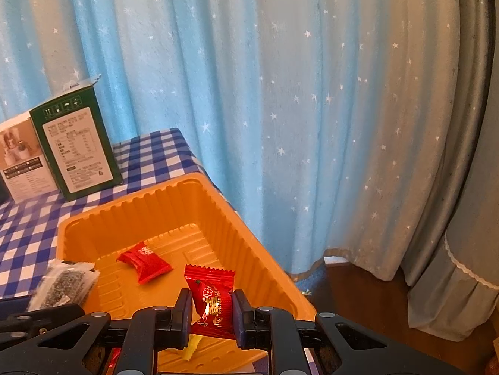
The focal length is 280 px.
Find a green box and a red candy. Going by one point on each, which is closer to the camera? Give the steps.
Green box: at (68, 123), depth ≈ 42.1 cm
Red candy: at (148, 266), depth ≈ 33.0 cm
Depths: 33.0 < 42.1
Answer: red candy
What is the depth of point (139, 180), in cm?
52.5
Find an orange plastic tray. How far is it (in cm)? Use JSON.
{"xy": [182, 217], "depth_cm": 39.8}
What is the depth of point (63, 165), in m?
0.46
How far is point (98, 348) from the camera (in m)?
0.07
